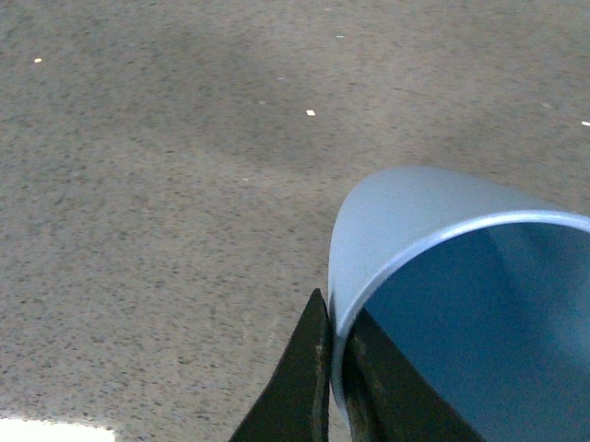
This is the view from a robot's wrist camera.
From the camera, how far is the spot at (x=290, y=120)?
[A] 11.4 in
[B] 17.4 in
A
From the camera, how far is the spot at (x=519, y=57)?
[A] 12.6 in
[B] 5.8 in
A
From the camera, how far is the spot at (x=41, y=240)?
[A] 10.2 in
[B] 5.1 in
A
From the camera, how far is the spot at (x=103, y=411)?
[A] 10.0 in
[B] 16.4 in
A
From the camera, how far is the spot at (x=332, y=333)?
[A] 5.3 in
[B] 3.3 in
B
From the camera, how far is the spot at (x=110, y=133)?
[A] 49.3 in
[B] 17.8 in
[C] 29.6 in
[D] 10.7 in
D
